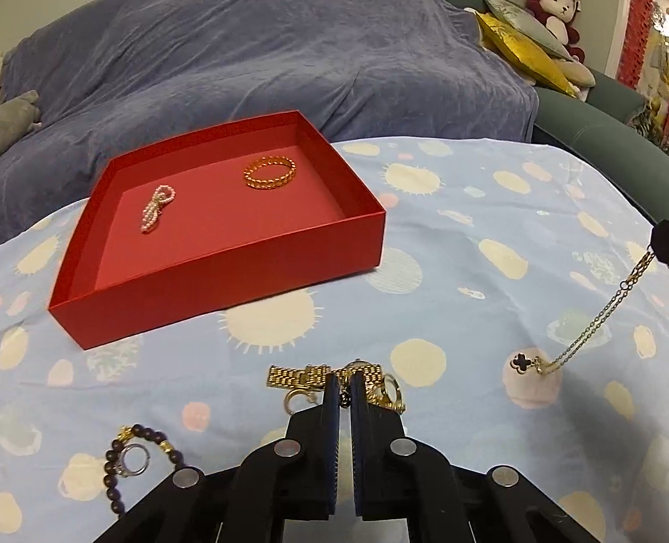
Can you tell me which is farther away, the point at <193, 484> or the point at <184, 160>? point at <184, 160>
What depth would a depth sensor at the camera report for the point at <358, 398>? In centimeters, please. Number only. 10.2
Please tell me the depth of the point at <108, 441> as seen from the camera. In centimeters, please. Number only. 14.2
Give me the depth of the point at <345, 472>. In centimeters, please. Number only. 14.3
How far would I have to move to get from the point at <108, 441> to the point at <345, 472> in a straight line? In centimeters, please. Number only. 14.3
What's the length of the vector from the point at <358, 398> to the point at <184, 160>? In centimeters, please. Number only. 36.0
